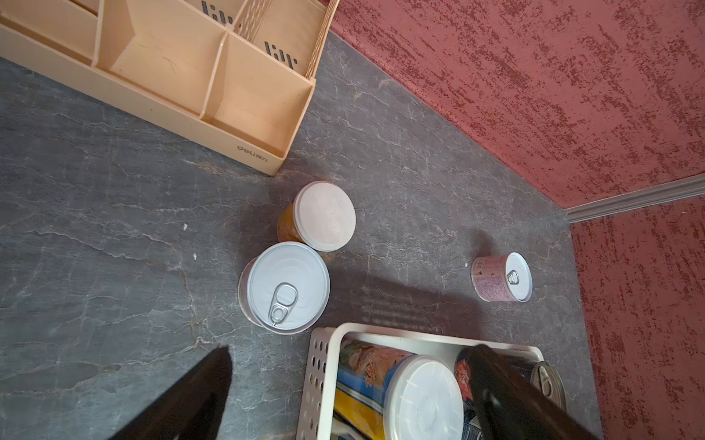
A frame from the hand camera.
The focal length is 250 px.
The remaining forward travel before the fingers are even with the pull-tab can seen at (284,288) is 0.108 m.
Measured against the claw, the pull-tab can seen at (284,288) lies left.
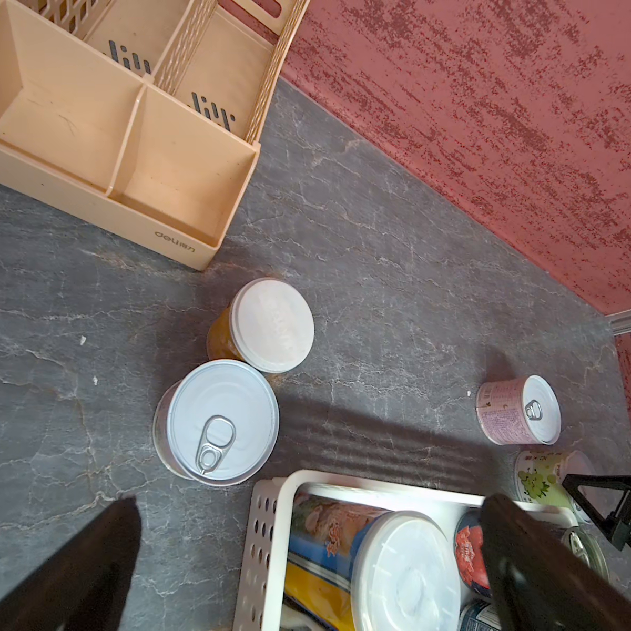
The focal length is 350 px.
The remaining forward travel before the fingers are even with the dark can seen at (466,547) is 0.159 m.
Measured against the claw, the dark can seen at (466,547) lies right.
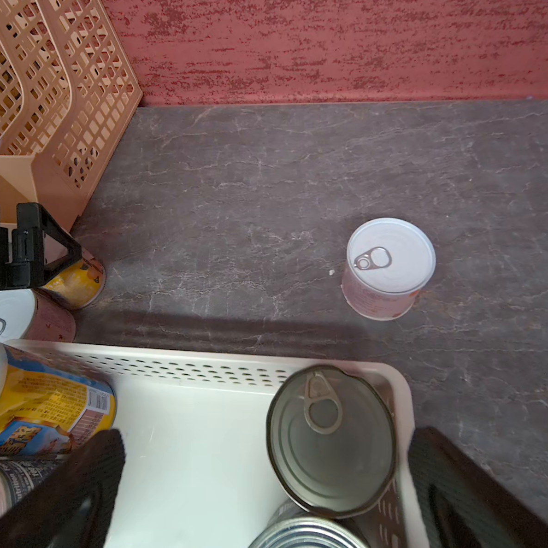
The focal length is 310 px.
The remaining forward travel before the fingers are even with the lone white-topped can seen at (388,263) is 0.191 m.
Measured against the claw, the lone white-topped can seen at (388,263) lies right.
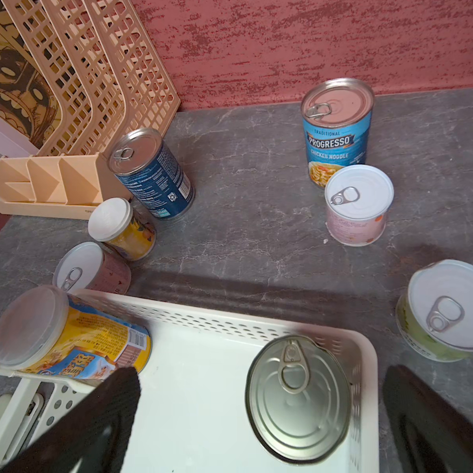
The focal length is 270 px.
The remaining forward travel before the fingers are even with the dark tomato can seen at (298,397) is 0.055 m.
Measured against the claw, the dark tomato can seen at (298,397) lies right.
